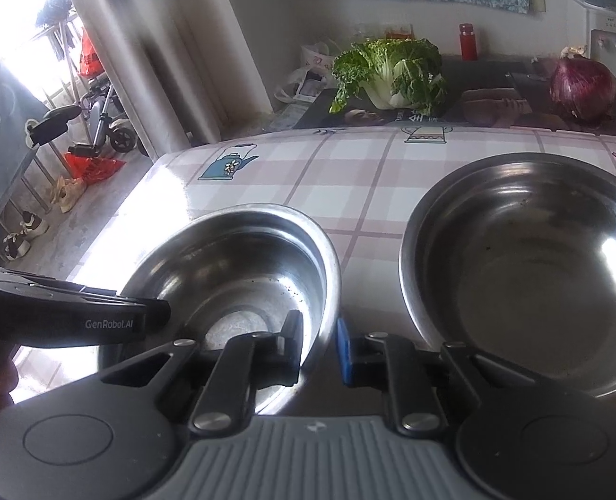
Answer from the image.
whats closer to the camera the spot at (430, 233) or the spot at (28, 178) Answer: spot at (430, 233)
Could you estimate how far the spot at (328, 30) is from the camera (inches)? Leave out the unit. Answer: 67.1
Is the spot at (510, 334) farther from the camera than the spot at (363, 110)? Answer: No
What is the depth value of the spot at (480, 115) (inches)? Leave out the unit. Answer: 16.0
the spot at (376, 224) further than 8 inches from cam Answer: Yes
